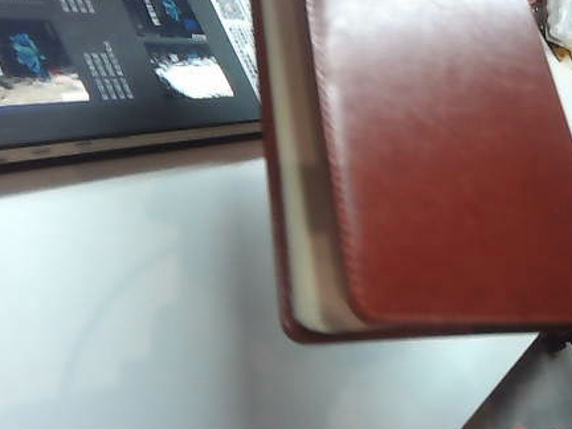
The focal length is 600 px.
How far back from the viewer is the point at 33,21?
288 millimetres

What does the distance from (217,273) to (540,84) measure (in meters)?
0.187

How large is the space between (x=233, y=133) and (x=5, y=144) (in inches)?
5.07

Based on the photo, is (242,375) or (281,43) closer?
(281,43)

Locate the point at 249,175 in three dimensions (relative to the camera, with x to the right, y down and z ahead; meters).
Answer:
(-0.021, -0.023, 0.361)

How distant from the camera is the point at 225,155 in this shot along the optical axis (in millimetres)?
357

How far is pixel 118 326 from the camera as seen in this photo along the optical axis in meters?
0.277

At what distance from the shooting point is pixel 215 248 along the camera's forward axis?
0.325 meters

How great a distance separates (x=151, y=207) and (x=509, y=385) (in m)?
1.536

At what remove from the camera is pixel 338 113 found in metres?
0.205

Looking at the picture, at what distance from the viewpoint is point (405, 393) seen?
0.363m

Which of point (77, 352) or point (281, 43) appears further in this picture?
point (77, 352)

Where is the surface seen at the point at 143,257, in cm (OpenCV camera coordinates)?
(-6.8, 2.1, 29.9)

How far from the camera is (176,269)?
0.306m

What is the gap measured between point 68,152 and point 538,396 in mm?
1689

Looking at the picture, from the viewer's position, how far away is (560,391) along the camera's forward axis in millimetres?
1740

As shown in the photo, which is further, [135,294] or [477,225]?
[135,294]
